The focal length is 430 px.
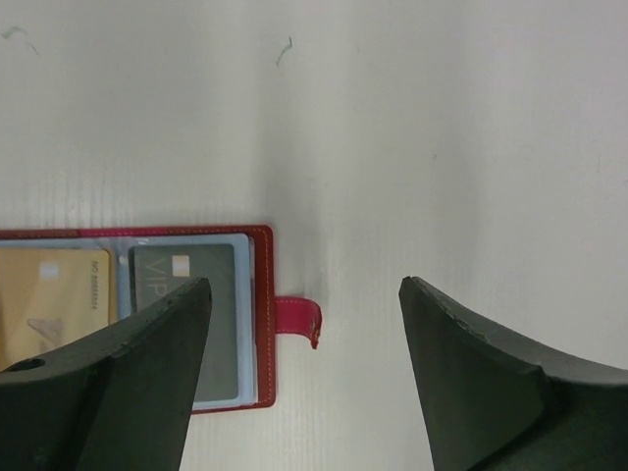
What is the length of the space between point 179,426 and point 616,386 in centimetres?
10.2

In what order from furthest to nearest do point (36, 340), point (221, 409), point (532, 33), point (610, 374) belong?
point (532, 33) > point (221, 409) > point (36, 340) > point (610, 374)

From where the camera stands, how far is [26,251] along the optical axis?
8.19 inches

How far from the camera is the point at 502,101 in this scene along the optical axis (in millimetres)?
260

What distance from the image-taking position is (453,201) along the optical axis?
0.258 meters

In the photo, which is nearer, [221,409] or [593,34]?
[221,409]

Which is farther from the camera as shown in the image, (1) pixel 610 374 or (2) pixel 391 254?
(2) pixel 391 254

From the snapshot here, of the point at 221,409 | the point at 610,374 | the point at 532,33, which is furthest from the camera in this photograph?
the point at 532,33

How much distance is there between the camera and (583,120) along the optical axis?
0.271m

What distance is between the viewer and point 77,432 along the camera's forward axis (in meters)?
0.064

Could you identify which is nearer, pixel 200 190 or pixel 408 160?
pixel 200 190

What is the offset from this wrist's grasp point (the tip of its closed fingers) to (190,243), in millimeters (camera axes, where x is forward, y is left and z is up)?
(73, 61, 13)

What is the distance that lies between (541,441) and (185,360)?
0.290ft

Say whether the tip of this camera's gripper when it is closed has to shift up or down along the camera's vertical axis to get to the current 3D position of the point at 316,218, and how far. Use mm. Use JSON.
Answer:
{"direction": "up", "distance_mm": 27}

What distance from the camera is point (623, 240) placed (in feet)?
0.932

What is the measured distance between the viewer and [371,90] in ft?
0.799

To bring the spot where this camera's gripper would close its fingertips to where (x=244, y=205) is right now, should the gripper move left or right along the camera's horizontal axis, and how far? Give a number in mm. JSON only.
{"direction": "left", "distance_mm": 35}

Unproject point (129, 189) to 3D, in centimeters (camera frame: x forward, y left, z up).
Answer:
(22.3, 9.8, 2.4)

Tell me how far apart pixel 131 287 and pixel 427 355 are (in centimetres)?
16.1

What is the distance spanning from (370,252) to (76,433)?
0.659 ft

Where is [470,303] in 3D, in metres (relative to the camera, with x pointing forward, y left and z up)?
(0.266, -0.098, -0.043)

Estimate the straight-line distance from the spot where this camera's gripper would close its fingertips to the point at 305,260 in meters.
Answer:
0.095

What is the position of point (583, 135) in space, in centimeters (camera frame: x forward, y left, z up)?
(27.2, -17.3, 6.4)

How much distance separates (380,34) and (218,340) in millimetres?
194

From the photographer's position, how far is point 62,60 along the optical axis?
0.212 metres

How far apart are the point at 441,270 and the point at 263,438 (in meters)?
0.146

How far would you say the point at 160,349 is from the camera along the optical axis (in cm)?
9.8
